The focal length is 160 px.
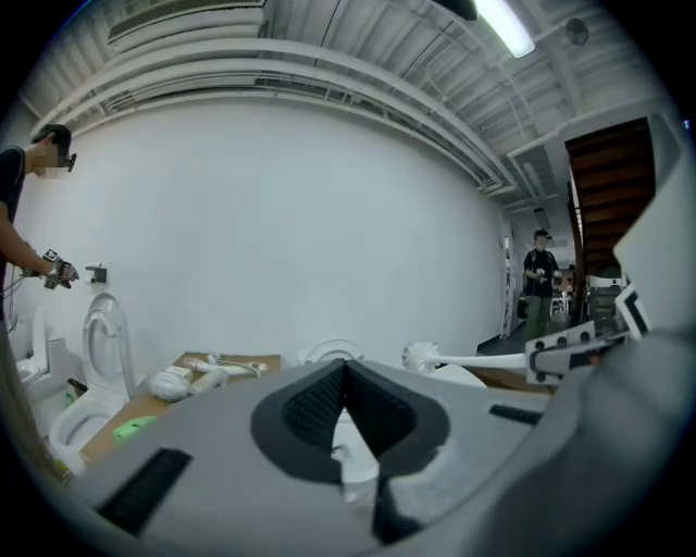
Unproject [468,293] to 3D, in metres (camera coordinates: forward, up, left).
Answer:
(1.580, -0.165, -1.343)

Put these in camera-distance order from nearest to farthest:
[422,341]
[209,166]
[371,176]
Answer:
[209,166] < [371,176] < [422,341]

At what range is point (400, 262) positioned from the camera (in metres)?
1.209

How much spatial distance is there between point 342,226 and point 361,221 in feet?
0.507

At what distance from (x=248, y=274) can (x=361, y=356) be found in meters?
0.759

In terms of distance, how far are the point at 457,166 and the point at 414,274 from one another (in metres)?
1.755

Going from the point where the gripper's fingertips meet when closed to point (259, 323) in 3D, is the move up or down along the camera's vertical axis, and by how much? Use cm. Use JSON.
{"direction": "down", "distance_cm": 20.2}

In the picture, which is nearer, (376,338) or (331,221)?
(331,221)

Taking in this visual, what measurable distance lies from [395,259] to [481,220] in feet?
5.679

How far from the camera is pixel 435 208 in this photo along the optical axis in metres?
1.405

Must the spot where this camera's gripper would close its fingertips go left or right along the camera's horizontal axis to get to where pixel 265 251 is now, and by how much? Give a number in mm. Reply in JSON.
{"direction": "left", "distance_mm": 469}

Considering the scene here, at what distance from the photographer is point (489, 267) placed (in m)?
1.855

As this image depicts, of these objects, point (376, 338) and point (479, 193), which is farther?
point (479, 193)

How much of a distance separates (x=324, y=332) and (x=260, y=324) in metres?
0.382

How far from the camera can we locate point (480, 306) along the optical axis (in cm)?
170.6

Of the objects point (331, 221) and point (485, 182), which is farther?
point (485, 182)

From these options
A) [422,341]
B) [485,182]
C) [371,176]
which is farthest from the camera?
[485,182]

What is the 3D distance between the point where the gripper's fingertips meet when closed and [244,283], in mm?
918

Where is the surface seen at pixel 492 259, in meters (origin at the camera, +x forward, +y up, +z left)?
(1.903, 0.273, -2.081)

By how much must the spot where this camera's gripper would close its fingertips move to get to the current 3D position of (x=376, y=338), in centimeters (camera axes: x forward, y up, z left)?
(100.8, -37.8, -20.3)

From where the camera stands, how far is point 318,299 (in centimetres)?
97.3

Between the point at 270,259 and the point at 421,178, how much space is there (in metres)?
1.508

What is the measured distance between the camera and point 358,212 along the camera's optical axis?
108.8 cm

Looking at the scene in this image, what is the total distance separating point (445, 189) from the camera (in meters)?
1.503

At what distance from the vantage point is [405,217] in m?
1.243

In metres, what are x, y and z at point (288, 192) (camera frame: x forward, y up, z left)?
(0.919, 0.538, 0.363)

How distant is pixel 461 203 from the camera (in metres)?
1.618
